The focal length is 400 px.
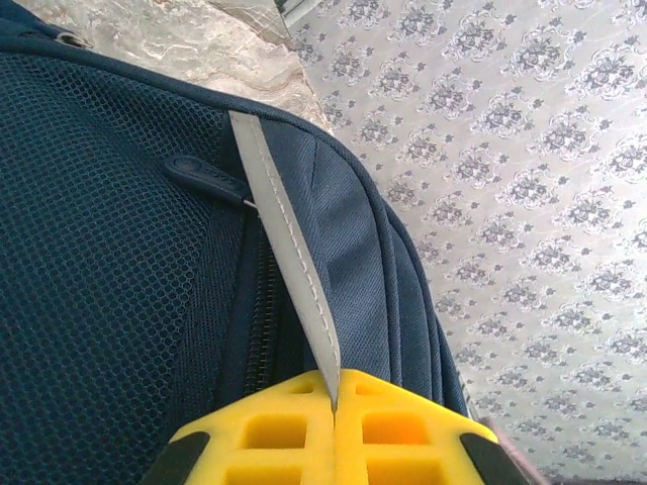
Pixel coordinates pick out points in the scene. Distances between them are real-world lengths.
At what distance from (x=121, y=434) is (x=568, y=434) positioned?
87.0cm

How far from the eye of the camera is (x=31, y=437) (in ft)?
0.305

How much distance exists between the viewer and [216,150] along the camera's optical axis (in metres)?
0.139

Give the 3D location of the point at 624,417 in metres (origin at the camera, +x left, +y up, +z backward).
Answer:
(-0.507, -0.299, -0.672)

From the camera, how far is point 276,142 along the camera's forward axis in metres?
0.131

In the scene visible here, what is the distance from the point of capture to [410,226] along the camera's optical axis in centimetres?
71.5

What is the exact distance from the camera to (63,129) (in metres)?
0.128

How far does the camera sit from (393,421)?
0.232 feet

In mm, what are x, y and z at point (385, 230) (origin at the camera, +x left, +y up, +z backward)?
(-21, 5, -147)

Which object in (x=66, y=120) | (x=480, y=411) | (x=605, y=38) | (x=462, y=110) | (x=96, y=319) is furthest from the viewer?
(x=480, y=411)

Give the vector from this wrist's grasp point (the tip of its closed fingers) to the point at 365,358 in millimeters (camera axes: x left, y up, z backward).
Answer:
(-10, 1, -24)

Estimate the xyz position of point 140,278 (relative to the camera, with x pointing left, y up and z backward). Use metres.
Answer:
(0.055, -0.010, -0.115)

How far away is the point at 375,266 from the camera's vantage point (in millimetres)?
138

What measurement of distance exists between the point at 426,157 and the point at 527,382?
0.459m

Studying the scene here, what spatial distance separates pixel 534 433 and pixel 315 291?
2.870 ft

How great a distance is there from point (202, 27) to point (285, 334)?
467mm

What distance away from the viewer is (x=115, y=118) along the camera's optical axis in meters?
0.136

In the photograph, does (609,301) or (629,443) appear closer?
(609,301)

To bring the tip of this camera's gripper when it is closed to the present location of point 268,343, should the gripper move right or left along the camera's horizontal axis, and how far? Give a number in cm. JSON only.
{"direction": "left", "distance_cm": 1.8}

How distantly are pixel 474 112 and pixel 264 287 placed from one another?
1.843ft

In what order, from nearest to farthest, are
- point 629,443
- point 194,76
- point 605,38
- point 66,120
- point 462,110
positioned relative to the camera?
1. point 66,120
2. point 194,76
3. point 605,38
4. point 462,110
5. point 629,443

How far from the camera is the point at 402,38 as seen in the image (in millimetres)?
590

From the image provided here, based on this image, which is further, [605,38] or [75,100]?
[605,38]

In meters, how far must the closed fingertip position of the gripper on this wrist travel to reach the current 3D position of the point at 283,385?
0.018

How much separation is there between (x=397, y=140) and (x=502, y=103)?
0.169m

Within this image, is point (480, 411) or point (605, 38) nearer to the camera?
point (605, 38)

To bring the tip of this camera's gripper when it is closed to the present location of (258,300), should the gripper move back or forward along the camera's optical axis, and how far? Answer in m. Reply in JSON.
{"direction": "forward", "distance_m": 0.025}
